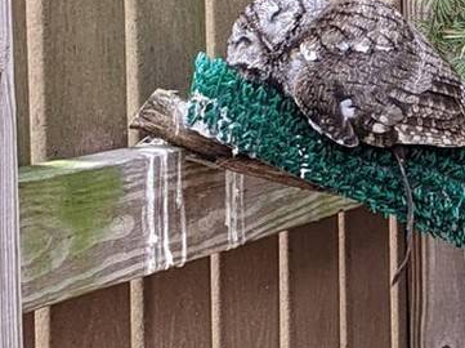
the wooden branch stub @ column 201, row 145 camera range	1.6 metres
